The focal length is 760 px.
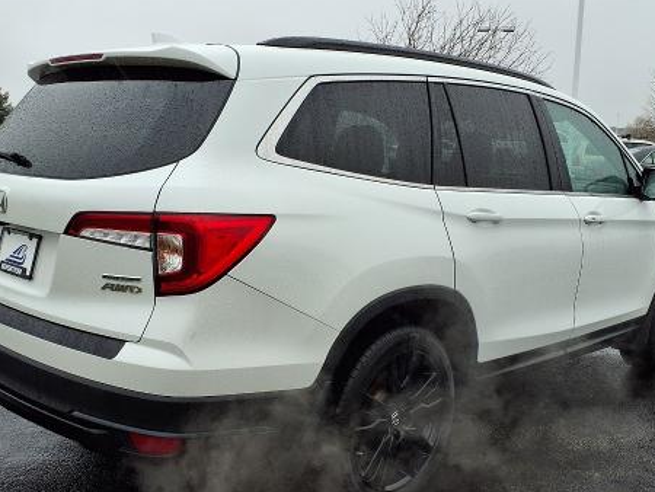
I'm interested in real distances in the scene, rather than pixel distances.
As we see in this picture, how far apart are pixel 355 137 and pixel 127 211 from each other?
95 cm

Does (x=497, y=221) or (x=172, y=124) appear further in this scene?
(x=497, y=221)

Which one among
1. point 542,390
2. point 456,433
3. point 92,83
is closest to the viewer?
point 92,83

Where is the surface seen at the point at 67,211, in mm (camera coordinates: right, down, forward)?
(-859, -113, 2525)

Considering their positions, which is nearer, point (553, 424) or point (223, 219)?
point (223, 219)

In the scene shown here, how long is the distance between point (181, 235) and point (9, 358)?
0.90m

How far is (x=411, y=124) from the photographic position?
317cm

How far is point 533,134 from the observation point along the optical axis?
12.6ft

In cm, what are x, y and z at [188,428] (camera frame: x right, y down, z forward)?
(-44, 58, 239)

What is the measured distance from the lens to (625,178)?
4512mm

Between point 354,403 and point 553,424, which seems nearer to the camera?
point 354,403

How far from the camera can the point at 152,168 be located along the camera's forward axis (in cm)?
246

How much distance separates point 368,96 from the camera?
3.02m

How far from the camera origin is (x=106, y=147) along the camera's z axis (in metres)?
2.62

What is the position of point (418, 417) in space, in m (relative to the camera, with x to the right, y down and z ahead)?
(0.38, 0.71, 3.15)

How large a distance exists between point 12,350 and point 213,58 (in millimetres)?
1258

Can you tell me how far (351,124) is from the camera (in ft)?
9.49

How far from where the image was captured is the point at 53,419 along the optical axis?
8.42 ft

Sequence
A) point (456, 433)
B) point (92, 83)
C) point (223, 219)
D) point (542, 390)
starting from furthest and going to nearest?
point (542, 390)
point (456, 433)
point (92, 83)
point (223, 219)

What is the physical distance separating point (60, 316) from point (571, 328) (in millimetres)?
2574

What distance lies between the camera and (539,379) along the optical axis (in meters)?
5.09

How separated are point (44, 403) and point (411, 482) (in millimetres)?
1489

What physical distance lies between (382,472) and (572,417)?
1789 mm
